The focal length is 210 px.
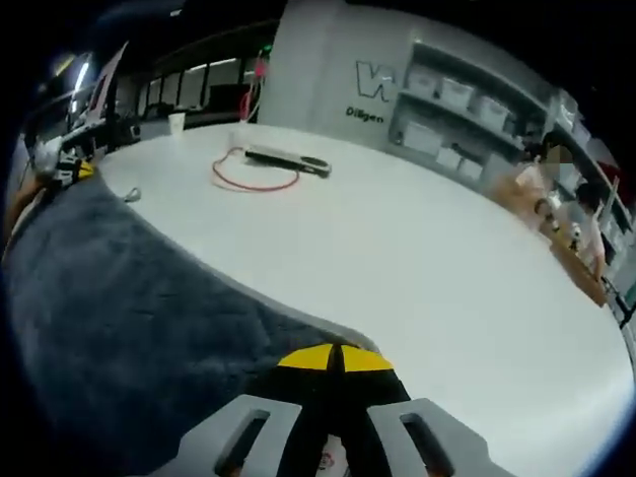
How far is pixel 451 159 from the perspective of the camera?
165.7 cm

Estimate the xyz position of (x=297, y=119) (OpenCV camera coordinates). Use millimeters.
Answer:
(-238, -1328, 2123)

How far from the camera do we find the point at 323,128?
7.011 feet

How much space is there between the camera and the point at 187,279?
0.134 m

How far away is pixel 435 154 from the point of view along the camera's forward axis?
67.19 inches

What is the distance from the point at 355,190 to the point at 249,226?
8.05 inches

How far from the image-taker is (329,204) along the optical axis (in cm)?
28.1

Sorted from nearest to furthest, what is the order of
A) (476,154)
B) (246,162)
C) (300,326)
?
(300,326) → (246,162) → (476,154)

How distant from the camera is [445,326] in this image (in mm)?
140

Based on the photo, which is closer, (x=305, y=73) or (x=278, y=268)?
(x=278, y=268)

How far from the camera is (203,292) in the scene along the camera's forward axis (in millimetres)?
129

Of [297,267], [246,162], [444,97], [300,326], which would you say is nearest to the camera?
[300,326]

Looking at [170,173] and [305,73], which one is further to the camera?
[305,73]

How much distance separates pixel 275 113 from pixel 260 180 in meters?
2.268

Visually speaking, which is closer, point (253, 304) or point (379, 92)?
point (253, 304)

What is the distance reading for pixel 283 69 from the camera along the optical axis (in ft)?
5.944

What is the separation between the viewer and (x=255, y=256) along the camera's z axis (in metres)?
0.173

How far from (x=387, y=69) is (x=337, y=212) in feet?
7.403

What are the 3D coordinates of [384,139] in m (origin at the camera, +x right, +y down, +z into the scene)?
(0.684, -1.042, 1.999)

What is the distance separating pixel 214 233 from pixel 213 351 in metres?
0.118

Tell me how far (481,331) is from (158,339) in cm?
24.7

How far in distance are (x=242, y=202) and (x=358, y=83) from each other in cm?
224.3

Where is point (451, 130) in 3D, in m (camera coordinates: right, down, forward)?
(1.317, -1.109, 1.648)
